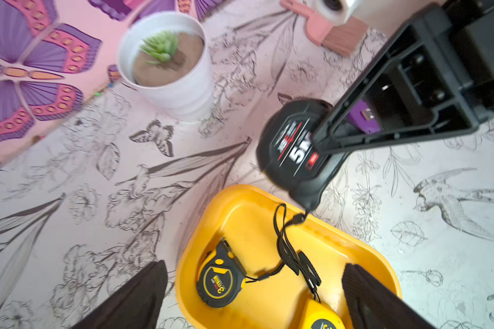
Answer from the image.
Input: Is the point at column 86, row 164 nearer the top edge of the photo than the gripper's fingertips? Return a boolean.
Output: true
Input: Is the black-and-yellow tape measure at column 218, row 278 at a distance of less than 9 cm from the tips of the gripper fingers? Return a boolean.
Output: false
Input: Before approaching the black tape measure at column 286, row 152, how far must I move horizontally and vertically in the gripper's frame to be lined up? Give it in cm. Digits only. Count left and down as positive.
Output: (-2.1, -3.4)
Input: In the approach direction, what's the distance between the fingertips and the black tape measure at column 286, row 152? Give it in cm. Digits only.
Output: 6.5
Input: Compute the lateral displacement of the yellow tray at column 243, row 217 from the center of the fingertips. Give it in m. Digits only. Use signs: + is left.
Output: 0.023
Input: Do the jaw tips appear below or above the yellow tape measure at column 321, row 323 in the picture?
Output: above
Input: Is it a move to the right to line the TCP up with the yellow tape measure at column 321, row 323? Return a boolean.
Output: true
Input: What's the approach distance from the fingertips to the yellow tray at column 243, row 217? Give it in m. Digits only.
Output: 0.175
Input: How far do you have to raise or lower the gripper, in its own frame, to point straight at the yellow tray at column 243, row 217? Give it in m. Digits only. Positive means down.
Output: 0.117
